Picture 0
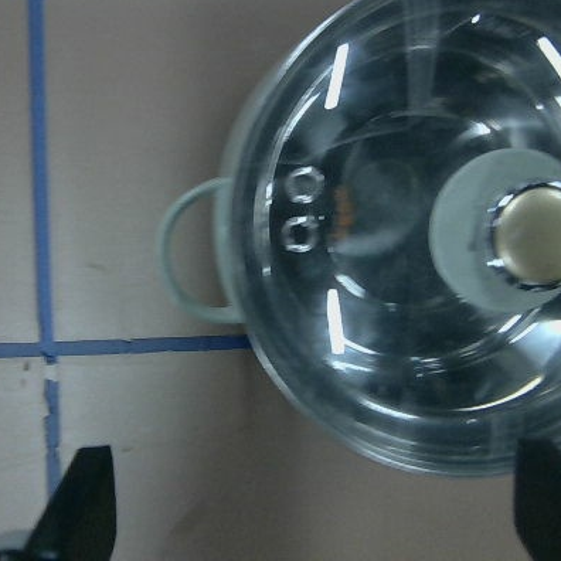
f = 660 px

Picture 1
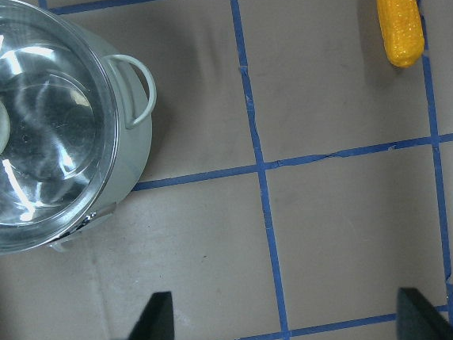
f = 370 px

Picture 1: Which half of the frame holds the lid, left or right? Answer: left
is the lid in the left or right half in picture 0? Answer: right
